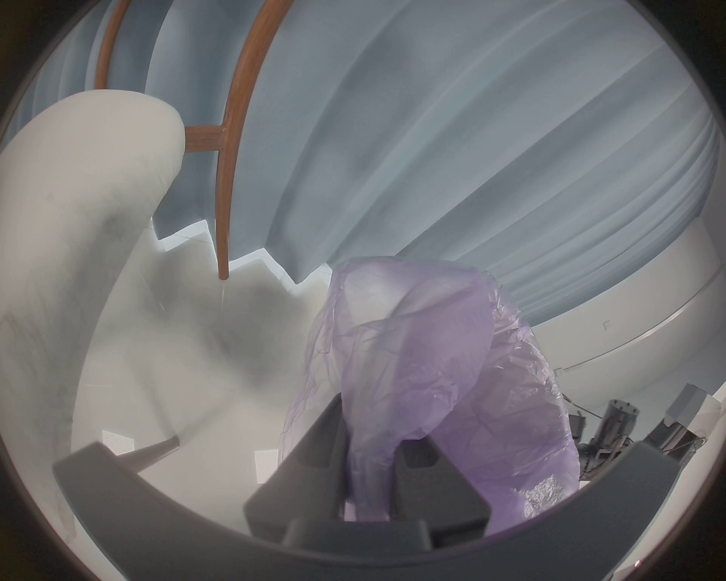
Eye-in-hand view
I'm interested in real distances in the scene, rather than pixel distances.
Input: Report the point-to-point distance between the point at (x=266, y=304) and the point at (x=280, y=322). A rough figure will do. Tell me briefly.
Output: My estimate is 6 cm.
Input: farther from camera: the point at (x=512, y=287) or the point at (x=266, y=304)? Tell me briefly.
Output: The point at (x=512, y=287), it's more distant.
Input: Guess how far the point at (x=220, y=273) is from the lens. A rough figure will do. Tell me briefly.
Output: It's 43 cm away.
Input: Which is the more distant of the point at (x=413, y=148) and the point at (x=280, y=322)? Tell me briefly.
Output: The farther one is the point at (x=280, y=322).
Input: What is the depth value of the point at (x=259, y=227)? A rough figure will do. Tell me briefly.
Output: It's 45 cm away.
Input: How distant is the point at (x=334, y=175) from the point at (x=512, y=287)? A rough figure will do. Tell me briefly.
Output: Around 100 cm, point to point.
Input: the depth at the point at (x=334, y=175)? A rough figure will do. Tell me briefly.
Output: Looks like 32 cm.
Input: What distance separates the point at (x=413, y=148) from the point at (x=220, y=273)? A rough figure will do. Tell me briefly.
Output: Just about 54 cm.
